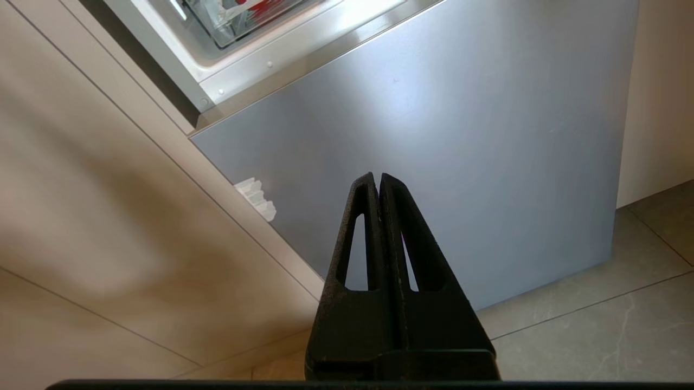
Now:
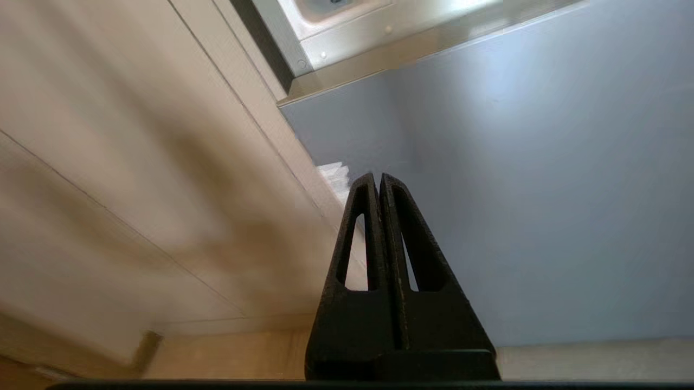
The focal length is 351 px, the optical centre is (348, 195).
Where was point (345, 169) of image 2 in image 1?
[258, 183]
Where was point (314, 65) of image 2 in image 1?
[215, 101]
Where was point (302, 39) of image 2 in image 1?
[200, 81]
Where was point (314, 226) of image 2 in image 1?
[249, 250]
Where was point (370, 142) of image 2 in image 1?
[273, 155]
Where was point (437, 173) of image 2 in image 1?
[335, 172]
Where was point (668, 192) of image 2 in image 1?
[511, 155]
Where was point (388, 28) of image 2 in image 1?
[269, 63]
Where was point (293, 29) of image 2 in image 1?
[191, 74]
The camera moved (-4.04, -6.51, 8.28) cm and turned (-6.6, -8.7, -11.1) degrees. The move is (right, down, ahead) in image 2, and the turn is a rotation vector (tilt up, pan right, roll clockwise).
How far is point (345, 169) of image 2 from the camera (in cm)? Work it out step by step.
Match in image 1: (258, 183)
Lens distortion: small
Corrected for the turn = (258, 183) rotated by (6.6, 8.7, 11.1) degrees = (320, 131)
Shift in y = 131 - 169 = -38 px
Pixels from centre = 131 - 195 = -64 px
Depth = (focal length * move down - pixels from centre * move ahead) / shift = (351 * (-6.51) - (-64) * 8.28) / (-38) = (-2285.01 - (-529.92)) / (-38) = -1755.09 / (-38) = 46.2 cm
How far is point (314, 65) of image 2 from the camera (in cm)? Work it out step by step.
Match in image 1: (215, 101)
Lens distortion: small
Corrected for the turn = (215, 101) rotated by (6.6, 8.7, 11.1) degrees = (293, 42)
Shift in y = 42 - 65 = -23 px
Pixels from centre = 42 - 195 = -153 px
Depth = (focal length * move down - pixels from centre * move ahead) / shift = (351 * (-6.51) - (-153) * 8.28) / (-23) = (-2285.01 - (-1266.84)) / (-23) = -1018.17 / (-23) = 44.3 cm
